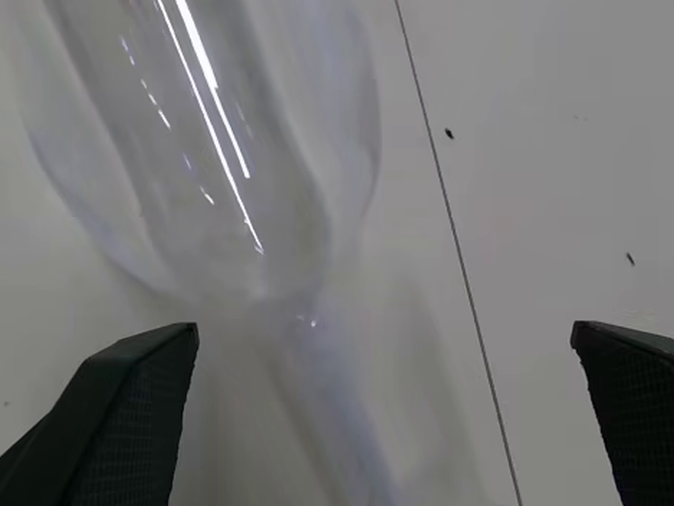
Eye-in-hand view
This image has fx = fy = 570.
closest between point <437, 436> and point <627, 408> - Point <627, 408>
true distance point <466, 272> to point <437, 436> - 2.2 inches
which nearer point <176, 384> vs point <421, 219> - Point <176, 384>
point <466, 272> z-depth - 7.8 inches
